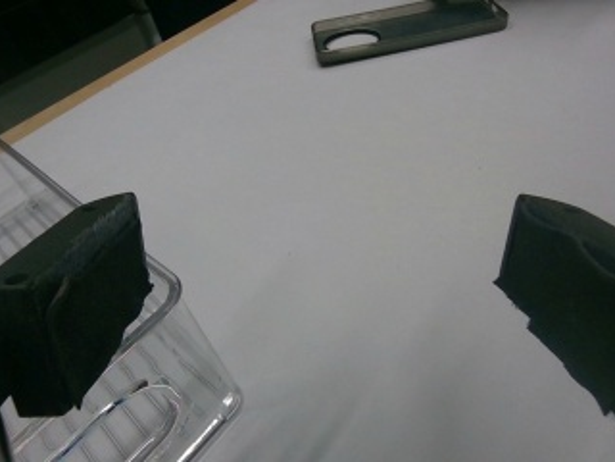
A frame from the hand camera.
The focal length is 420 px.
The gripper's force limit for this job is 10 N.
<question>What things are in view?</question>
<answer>There are two dark gripper fingers, a clear container, a dark flat object with an oval hole, and a white surface with a tan edge.</answer>
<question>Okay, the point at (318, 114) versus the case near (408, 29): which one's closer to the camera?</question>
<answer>point at (318, 114)</answer>
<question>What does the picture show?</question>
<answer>Two dark gripper fingers are held open over a white surface, with a see-through container at the lower left and a dark, flat object with an oval hole at the top.</answer>
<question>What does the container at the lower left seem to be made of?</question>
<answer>Clear plastic</answer>
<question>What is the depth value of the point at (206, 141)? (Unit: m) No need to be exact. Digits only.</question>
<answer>0.32</answer>
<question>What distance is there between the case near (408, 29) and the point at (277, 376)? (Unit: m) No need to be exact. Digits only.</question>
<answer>0.34</answer>
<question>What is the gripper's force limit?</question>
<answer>The gripper's force limit is 10 N.</answer>
